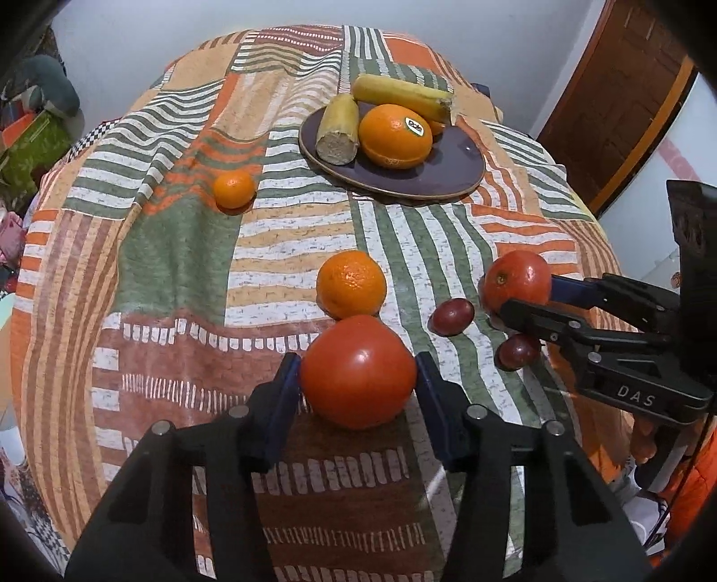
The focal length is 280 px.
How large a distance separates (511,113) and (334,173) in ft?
6.933

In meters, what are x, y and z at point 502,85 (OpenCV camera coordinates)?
(0.939, -1.343, 1.268)

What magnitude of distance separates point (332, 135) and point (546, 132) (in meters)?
2.275

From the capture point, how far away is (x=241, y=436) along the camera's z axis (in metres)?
0.065

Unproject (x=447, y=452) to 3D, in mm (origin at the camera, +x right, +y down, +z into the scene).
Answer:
(24, 45, 64)

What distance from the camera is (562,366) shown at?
0.457 ft

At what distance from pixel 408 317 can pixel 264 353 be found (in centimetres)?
8.4

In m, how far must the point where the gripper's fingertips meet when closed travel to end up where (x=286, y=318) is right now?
0.048

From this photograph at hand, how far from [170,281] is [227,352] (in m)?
0.061

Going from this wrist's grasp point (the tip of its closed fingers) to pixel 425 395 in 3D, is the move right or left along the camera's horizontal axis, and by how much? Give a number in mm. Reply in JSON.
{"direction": "right", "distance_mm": 24}

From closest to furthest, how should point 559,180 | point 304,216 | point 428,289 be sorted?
point 428,289
point 304,216
point 559,180

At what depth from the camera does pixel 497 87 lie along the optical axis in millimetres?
1280

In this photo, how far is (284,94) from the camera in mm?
307

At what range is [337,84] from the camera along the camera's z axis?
12.83 inches

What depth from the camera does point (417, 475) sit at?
0.348ft

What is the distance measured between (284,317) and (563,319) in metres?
0.153

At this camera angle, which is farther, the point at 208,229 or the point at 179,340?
the point at 208,229

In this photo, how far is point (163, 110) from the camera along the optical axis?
9.43 inches

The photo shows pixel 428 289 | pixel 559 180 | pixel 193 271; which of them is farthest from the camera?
pixel 559 180

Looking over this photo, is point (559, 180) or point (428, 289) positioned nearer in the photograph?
point (428, 289)

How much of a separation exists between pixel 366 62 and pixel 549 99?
2030 mm

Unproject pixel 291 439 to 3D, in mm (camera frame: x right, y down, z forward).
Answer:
(-31, 69, 110)

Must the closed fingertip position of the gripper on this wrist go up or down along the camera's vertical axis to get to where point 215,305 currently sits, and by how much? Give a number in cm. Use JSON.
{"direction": "up", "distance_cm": 2.5}

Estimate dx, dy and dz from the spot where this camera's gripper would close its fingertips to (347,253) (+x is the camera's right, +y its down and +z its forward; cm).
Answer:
(-0.6, -5.3, 1.4)

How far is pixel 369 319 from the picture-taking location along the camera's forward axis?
0.116 metres

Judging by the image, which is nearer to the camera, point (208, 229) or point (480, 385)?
point (480, 385)

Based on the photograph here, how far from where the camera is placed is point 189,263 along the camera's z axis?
14.1cm
